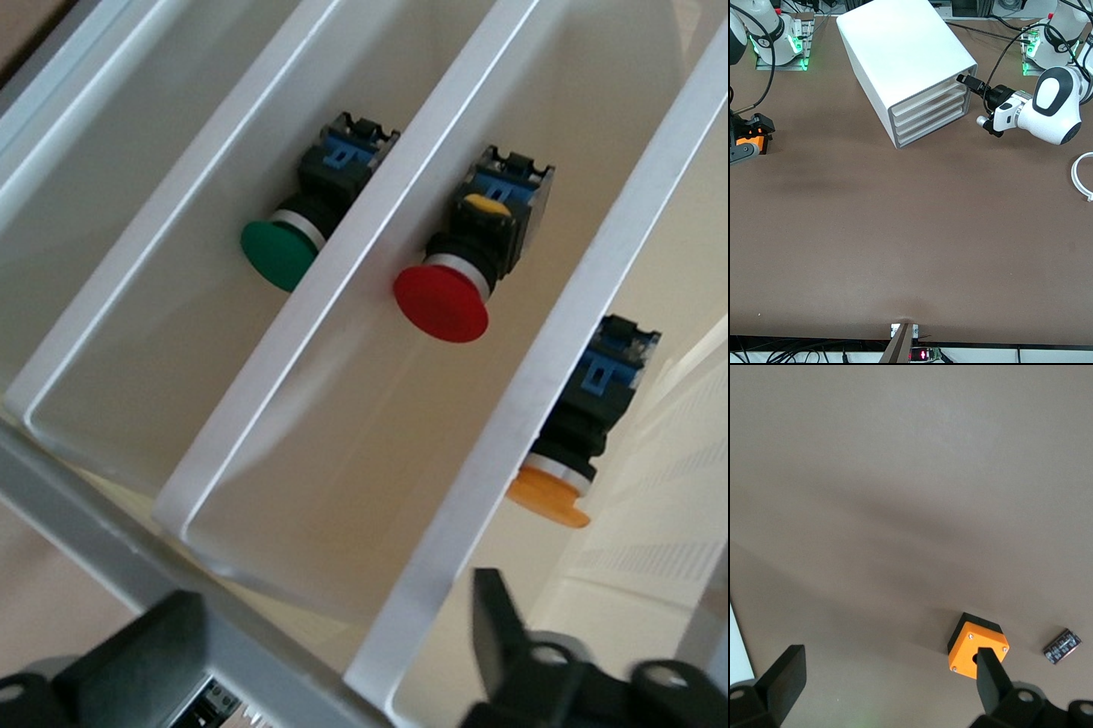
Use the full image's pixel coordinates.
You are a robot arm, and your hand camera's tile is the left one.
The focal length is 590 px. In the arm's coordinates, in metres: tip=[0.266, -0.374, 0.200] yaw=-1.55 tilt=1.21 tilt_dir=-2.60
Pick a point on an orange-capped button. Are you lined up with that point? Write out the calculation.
Orange-capped button: at (575, 431)
Where the gripper would land if lowered straight down: (86, 396)
Gap right in the image ≈ 0.090 m
Gap up in the image ≈ -0.009 m
Image right, in the arm's axes = (cos(yaw), sin(yaw)) = (cos(-1.55), sin(-1.55)) = (0.021, -1.000)
Image up, in the arm's axes = (-sin(yaw), cos(yaw)) = (1.000, 0.021)
Move = gap right × image right + gap up × image up = 0.090 × (0.021, -1.000) + (-0.009) × (1.000, 0.021) = (-0.007, -0.090) m
Goal = tip + move = (0.266, -0.374) + (-0.007, -0.090) = (0.259, -0.464) m
Distance to move = √((-0.007)² + (-0.090)²) = 0.090 m
Lined up (within 0.02 m)? 0.090 ≥ 0.02, so no
